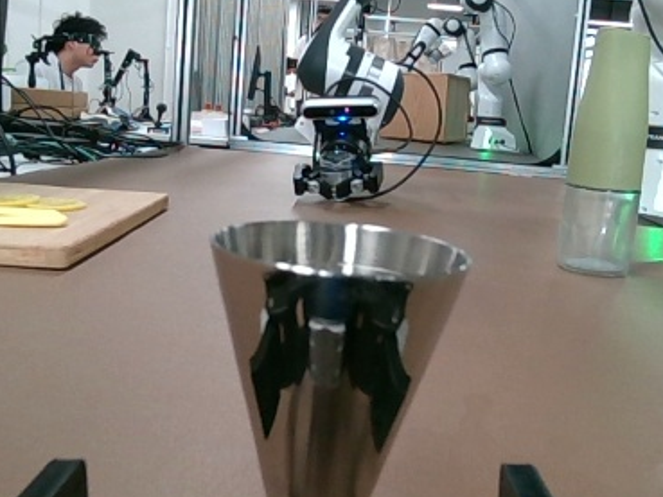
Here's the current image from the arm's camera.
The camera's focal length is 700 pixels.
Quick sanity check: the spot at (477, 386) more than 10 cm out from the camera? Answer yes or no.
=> Yes
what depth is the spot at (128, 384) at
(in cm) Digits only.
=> 33.2
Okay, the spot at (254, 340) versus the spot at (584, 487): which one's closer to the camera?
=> spot at (254, 340)
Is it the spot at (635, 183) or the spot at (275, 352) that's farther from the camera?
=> spot at (635, 183)
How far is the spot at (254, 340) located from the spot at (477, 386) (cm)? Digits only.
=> 25.8
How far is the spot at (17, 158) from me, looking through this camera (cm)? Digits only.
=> 129.4
